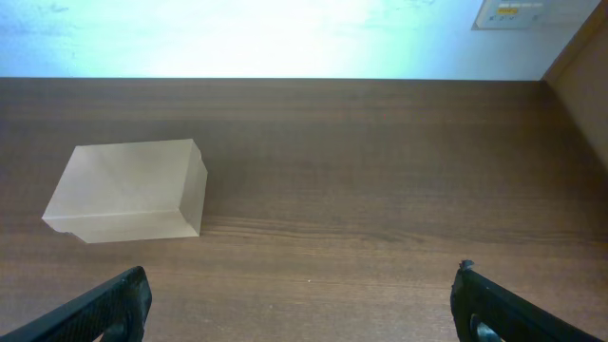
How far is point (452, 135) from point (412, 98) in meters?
0.131

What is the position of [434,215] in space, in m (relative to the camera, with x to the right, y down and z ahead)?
(0.233, 0.079, 0.537)

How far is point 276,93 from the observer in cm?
73.4

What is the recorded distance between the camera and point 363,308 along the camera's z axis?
451mm

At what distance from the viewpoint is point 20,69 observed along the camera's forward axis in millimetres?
777

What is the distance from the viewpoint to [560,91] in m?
0.708

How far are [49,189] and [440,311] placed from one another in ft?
2.351

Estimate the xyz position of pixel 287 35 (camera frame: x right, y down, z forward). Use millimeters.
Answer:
(-30, -296, 677)

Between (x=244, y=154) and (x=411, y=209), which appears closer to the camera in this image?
(x=411, y=209)

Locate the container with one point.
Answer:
(128, 190)

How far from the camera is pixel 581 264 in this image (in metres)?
0.482

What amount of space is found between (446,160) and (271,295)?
0.419 metres

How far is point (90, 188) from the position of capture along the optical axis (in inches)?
17.91

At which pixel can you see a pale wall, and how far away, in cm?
(284, 38), 68.4 cm

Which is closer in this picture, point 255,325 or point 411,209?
point 255,325

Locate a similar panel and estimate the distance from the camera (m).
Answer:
(580,70), 0.658 m

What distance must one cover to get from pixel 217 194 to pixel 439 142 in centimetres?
45.6

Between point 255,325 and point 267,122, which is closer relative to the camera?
point 255,325

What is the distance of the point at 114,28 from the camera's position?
0.677m

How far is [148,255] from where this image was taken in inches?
19.83
